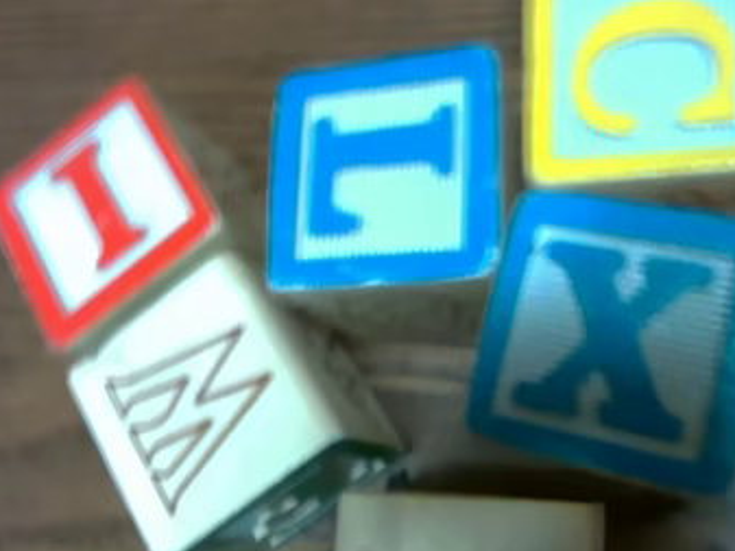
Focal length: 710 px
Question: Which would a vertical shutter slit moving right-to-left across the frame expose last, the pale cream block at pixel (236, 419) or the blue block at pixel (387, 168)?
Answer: the pale cream block

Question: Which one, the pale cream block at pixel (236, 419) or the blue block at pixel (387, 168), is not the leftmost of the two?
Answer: the blue block

